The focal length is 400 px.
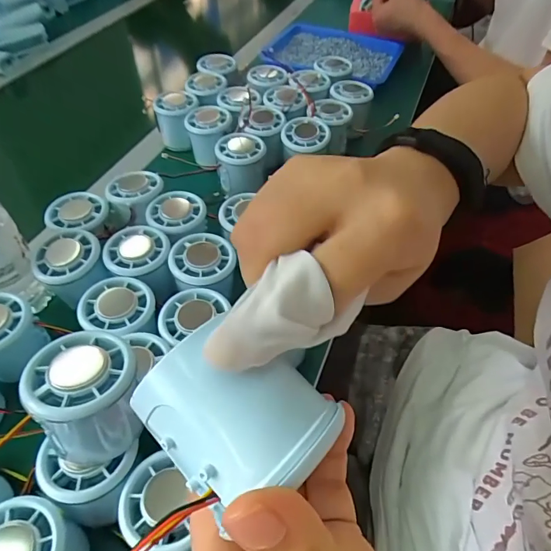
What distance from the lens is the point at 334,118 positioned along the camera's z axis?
0.495 m

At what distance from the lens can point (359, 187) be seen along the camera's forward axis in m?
0.152

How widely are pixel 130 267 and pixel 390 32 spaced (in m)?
0.677

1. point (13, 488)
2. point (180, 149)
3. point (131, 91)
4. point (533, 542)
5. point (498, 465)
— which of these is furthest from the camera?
point (131, 91)

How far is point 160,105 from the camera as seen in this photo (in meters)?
0.514

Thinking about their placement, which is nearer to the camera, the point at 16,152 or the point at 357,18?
the point at 357,18

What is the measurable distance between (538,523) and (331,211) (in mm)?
239

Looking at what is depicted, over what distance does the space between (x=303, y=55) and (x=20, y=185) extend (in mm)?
795

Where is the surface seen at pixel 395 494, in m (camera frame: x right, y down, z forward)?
(0.122, 0.223, 0.409)

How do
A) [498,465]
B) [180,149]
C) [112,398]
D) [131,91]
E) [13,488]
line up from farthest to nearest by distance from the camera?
[131,91]
[180,149]
[498,465]
[13,488]
[112,398]

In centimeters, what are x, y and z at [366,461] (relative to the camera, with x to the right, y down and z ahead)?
(10.9, 22.4, 48.4)

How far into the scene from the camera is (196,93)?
54.1cm

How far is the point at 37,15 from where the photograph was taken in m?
0.793

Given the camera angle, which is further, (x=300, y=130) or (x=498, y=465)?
(x=300, y=130)

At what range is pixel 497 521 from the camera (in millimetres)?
284

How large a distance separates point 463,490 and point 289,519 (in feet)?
0.980

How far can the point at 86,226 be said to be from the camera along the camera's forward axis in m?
0.378

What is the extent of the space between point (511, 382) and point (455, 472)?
108 mm

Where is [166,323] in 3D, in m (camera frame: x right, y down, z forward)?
(-0.085, 0.037, 0.314)

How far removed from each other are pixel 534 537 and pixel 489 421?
0.415ft

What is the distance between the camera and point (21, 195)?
1.073 meters

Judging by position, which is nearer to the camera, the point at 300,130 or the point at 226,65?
the point at 300,130

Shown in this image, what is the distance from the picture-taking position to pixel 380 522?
40.3 cm
